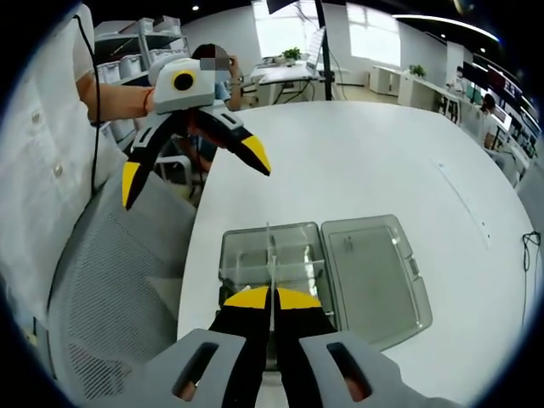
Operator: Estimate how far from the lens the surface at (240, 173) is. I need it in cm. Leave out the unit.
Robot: 37
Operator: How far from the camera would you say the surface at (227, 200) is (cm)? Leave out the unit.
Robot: 32
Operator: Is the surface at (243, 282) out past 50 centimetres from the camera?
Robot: no
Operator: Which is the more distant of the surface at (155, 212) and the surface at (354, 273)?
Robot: surface at (155, 212)
